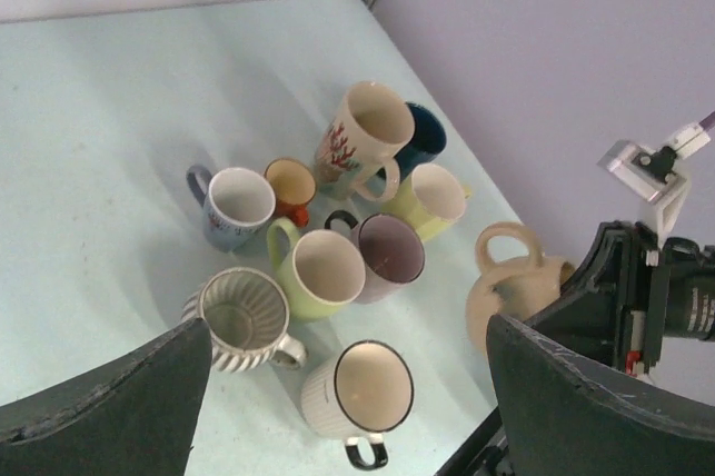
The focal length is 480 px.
Query: gripper aperture needed for the grey-blue cup at (232, 194)?
Result: about 7.4 cm
Query: How far away from the viewer does the grey-blue cup at (232, 194) sit?
Result: about 50.8 cm
